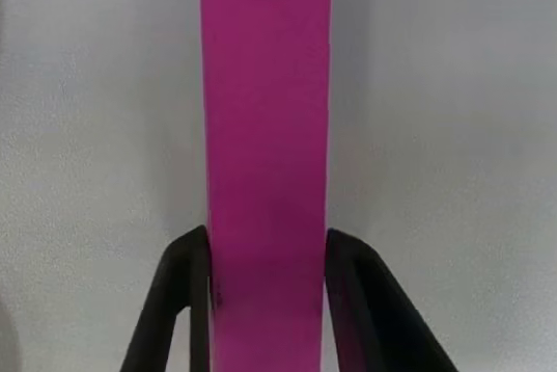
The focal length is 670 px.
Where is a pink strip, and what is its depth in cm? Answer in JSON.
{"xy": [265, 28], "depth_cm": 9.9}
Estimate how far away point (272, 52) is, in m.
0.10
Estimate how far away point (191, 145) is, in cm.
12.0
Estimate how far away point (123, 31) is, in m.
0.11
